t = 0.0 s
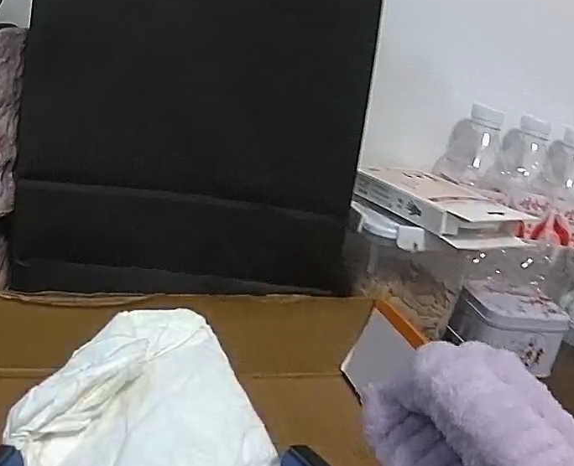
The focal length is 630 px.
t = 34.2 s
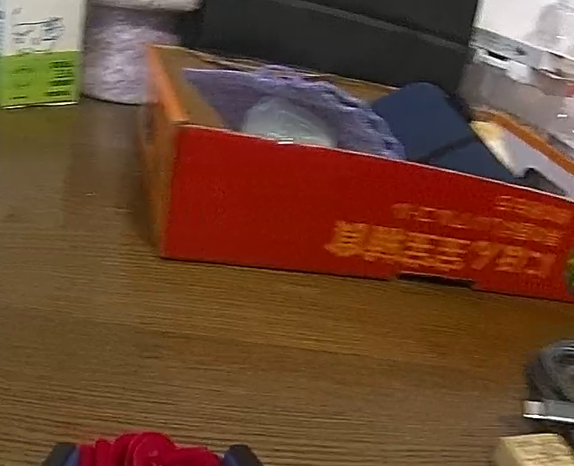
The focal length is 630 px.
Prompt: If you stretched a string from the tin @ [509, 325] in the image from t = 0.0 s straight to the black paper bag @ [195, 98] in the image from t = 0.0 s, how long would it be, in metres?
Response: 0.333 metres

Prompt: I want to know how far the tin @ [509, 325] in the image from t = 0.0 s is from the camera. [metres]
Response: 0.540 metres

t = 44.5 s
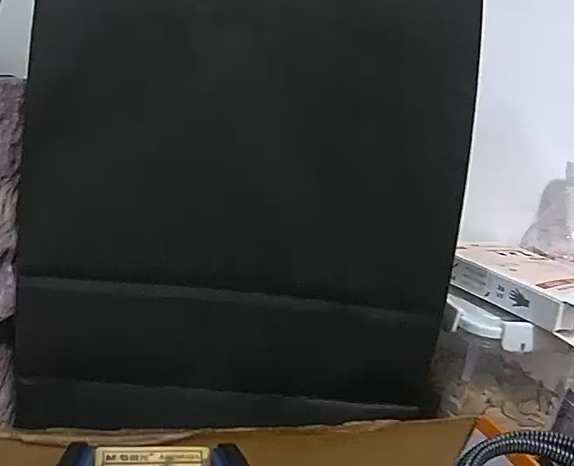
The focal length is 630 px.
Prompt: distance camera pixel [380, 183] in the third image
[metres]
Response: 0.352 metres

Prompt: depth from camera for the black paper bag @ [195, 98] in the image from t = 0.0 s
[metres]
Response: 0.447 metres

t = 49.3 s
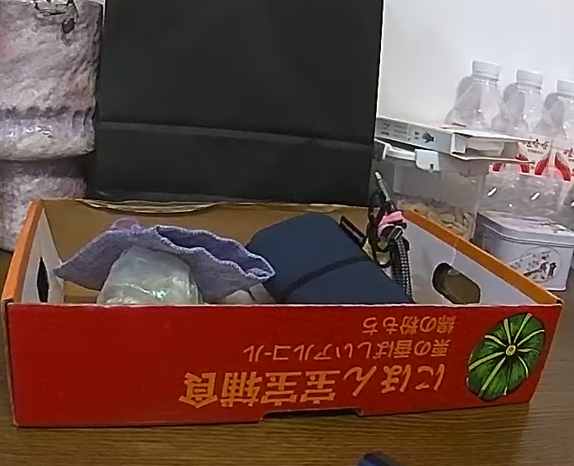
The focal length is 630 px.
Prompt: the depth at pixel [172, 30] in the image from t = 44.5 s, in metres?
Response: 0.326 metres

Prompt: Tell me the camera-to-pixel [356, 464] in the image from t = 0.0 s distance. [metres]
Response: 0.394 metres

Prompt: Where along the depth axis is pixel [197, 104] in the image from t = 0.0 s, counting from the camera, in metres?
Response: 0.448 metres

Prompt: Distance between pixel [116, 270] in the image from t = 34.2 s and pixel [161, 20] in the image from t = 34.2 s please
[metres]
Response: 0.327 metres

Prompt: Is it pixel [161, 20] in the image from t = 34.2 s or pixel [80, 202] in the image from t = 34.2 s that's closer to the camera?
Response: pixel [80, 202] in the image from t = 34.2 s

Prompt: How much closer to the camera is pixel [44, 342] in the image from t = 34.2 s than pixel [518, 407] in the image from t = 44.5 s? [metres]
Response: 0.173 metres

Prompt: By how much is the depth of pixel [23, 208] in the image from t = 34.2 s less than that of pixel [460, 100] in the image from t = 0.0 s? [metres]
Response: 0.281 metres

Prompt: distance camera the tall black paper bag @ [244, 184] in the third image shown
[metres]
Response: 0.347 metres

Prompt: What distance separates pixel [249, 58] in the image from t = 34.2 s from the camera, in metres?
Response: 0.565 metres

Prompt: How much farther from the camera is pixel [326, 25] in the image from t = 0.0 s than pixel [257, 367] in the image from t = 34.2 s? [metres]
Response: 0.184 metres

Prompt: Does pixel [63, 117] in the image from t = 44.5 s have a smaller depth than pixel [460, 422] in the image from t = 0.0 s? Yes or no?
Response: no

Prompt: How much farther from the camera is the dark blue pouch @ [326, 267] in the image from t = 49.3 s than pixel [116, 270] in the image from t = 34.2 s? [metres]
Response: 0.091 metres

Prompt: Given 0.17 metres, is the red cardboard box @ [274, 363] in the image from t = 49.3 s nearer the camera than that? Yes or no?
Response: no

